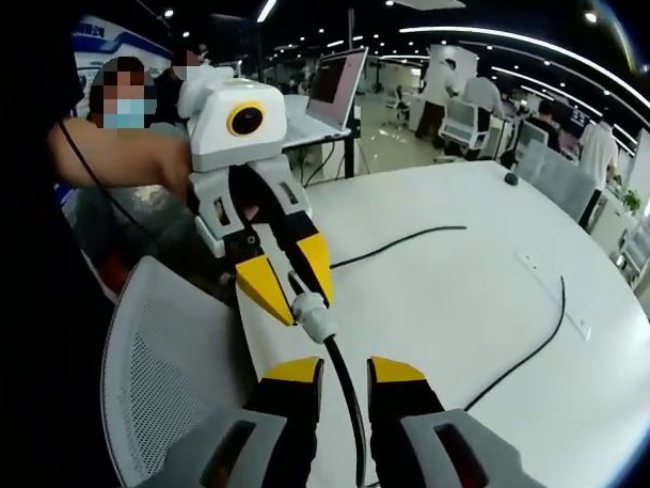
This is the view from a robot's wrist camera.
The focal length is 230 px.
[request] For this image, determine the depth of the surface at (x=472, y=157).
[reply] 2333 millimeters
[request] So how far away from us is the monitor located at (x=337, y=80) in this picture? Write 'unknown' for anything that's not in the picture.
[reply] 511 millimeters
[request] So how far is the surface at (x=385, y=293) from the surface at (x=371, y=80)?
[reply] 5830 millimeters
